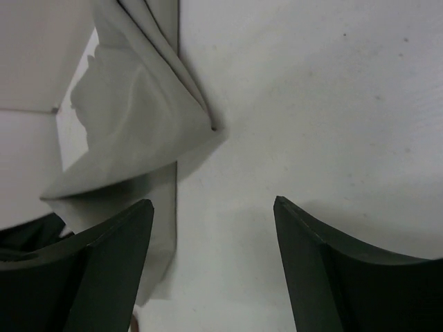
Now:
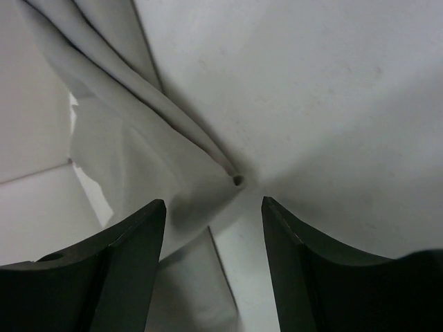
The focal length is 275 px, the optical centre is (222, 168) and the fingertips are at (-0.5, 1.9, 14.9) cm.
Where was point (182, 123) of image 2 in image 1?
[185, 78]
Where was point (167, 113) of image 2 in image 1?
[179, 71]
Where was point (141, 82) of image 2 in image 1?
[166, 45]
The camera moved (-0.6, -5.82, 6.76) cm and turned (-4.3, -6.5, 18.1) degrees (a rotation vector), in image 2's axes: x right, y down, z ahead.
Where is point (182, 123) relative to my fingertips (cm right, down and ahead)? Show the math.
Match in image 1: (185, 78)
Lens distortion: small
Corrected for the turn = (185, 78) rotated by (4.3, 6.5, -18.1) degrees = (186, 68)
Shift in y = 68 - 123 = -55 px
Pixels from centre = 68 - 168 = -100 px
Depth = (focal length × move down - pixels from centre × move ahead) / shift = (275 × (-5.82) - (-100) × 6.76) / (-55) = (-1600.5 - (-676)) / (-55) = -924.5 / (-55) = 16.8 cm
Right of the camera = (x - centre x) × depth / focal length = (182 - 222) × 16.8 / 275 = -2.4 cm
Down from the camera = (y - centre y) × depth / focal length = (123 - 168) × 16.8 / 275 = -2.7 cm
From the fingertips = (right, down, depth) - fingertips = (-2.4, -2.7, 16.8) - (-0.5, 1.9, 14.9) = (-1.9, -4.6, 1.9) cm
Would closing now pinch that exact spot? no
